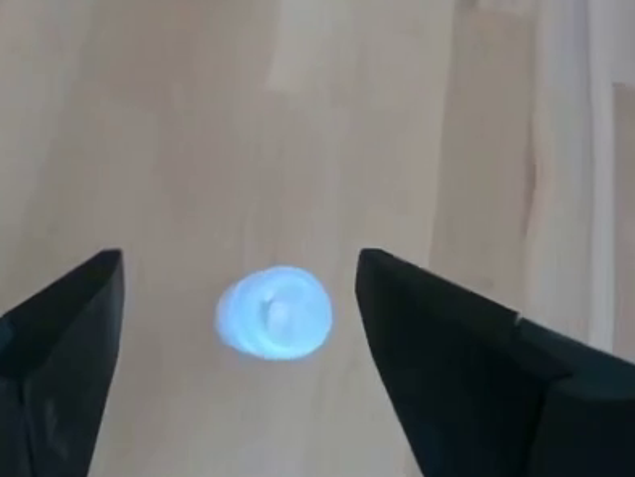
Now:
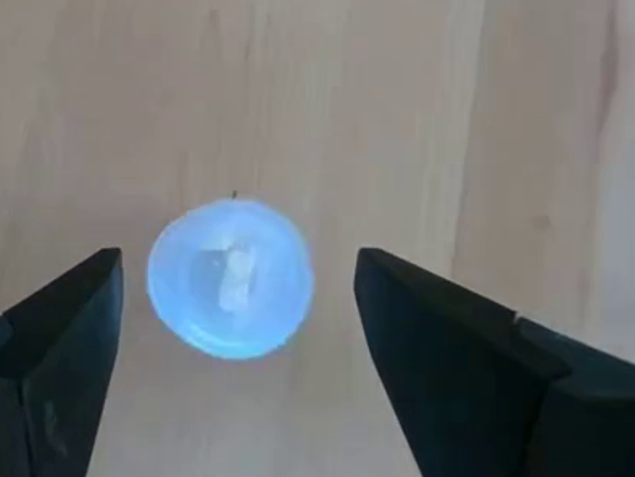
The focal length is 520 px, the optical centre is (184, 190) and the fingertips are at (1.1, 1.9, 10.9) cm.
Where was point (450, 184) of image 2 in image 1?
[422, 256]
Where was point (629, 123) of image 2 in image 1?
[546, 220]
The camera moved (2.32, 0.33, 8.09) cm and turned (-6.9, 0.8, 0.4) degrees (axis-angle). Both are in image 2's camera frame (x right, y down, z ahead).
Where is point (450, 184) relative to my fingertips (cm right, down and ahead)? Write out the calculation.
Same point in image 1: (422, 256)
Lens distortion: small
Without the rotation = (422, 256) rotated by (6.9, -0.8, -0.4) degrees = (412, 191)
Disparity in x = 412 - 450 = -38 px
Pixels from centre = 412 - 184 = 228 px
Depth = (focal length × move right - pixels from centre × move ahead) / disparity = (520 × 2.32 - 228 × 8.09) / (-38) = (1206.4 - 1844.52) / (-38) = -638.12 / (-38) = 16.8 cm
Right of the camera = (x - centre x) × depth / focal length = (450 - 184) × 16.8 / 520 = 8.6 cm
Down from the camera = (y - centre y) × depth / focal length = (184 - 190) × 16.8 / 520 = -0.2 cm
Offset = (right, down, depth) - fingertips = (8.6, -0.2, 16.8) - (1.1, 1.9, 10.9) = (7.5, -2.1, 5.9) cm
Is that point where the fingertips would close? no
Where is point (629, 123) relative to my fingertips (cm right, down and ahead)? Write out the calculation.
Same point in image 1: (546, 220)
Lens distortion: small
Without the rotation = (546, 220) rotated by (6.9, -0.8, -0.4) degrees = (536, 155)
Disparity in x = 536 - 629 = -93 px
Pixels from centre = 536 - 184 = 352 px
Depth = (focal length × move right - pixels from centre × move ahead) / disparity = (520 × 2.32 - 352 × 8.09) / (-93) = (1206.4 - 2847.68) / (-93) = -1641.28 / (-93) = 17.6 cm
Right of the camera ≈ 15.3 cm
Down from the camera ≈ -2.3 cm
Offset = (right, down, depth) - fingertips = (15.3, -2.3, 17.6) - (1.1, 1.9, 10.9) = (14.2, -4.2, 6.7) cm
Is that point where the fingertips would close? no
